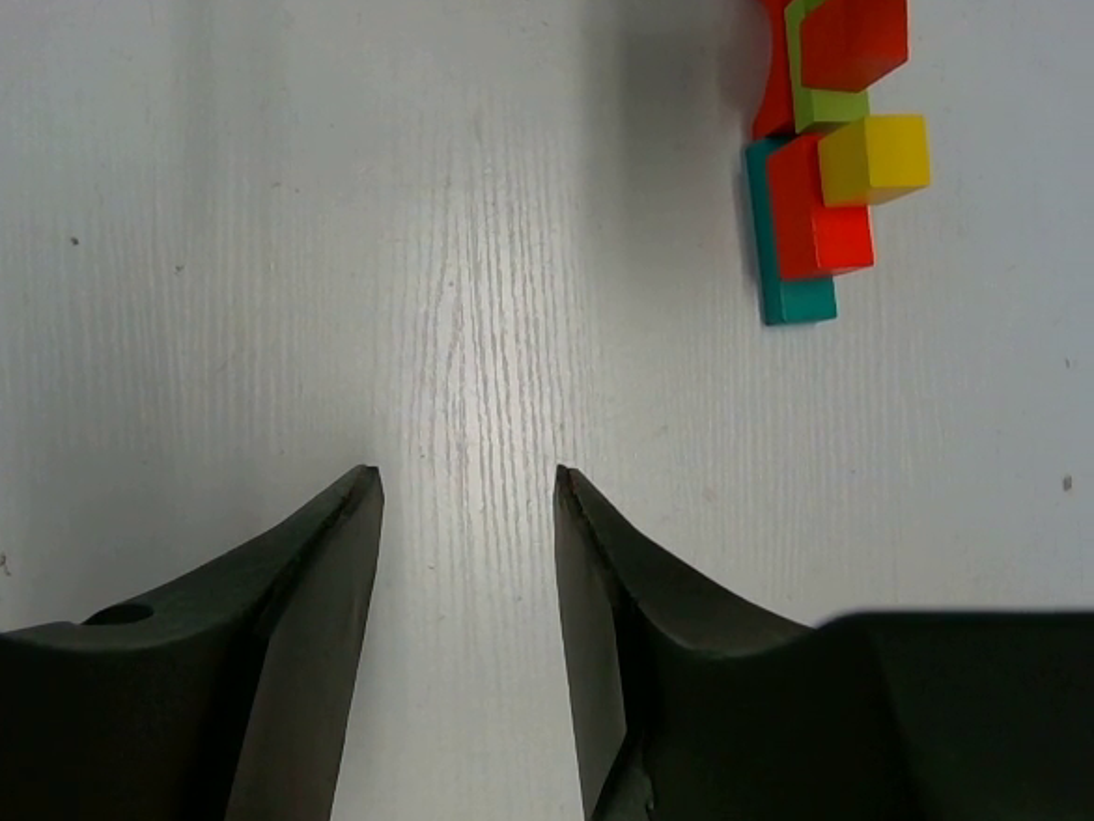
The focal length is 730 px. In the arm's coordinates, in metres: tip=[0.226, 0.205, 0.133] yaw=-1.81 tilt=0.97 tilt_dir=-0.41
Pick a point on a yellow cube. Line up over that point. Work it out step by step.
Yellow cube: pixel (872, 159)
Spot straight below the gripper: (403, 470)
Gap right in the image: about 0.148 m
Gap up in the image: about 0.105 m
Image right, in the arm's axes = (cos(yaw), sin(yaw)) = (cos(-1.81), sin(-1.81)) = (-0.237, -0.972)
Image up, in the arm's axes = (-sin(yaw), cos(yaw)) = (0.972, -0.237)
Move = gap right * image right + gap up * image up = 0.148 * (-0.237, -0.972) + 0.105 * (0.972, -0.237) = (0.067, -0.169) m
New position = tip + move = (0.226, 0.205) + (0.067, -0.169) = (0.293, 0.036) m
Distance to move = sqrt(0.067^2 + (-0.169)^2) = 0.182 m
Lined up before the move (within 0.02 m)? 0.182 >= 0.02, so no
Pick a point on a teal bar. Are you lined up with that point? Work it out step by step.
Teal bar: pixel (788, 301)
Spot straight below the gripper: (403, 470)
Gap right in the image: about 0.150 m
Gap up in the image: about 0.068 m
Image right, in the arm's axes = (cos(yaw), sin(yaw)) = (cos(-1.81), sin(-1.81)) = (-0.237, -0.972)
Image up, in the arm's axes = (-sin(yaw), cos(yaw)) = (0.972, -0.237)
Move = gap right * image right + gap up * image up = 0.150 * (-0.237, -0.972) + 0.068 * (0.972, -0.237) = (0.031, -0.162) m
New position = tip + move = (0.226, 0.205) + (0.031, -0.162) = (0.257, 0.043) m
Distance to move = sqrt(0.031^2 + (-0.162)^2) = 0.165 m
Lined up (within 0.02 m)? 0.165 >= 0.02, so no
